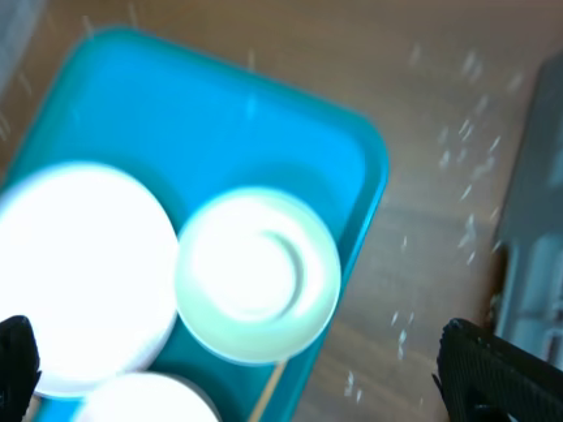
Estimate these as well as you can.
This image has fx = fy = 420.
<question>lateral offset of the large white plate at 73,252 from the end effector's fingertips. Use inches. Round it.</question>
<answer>About 6 in to the left, I think.</answer>
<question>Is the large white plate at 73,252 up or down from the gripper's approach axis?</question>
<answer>The gripper should go down.</answer>
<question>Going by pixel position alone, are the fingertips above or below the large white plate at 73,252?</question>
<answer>The fingertips appear below the large white plate at 73,252 in the photo.</answer>
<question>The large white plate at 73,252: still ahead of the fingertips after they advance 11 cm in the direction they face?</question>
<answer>yes</answer>
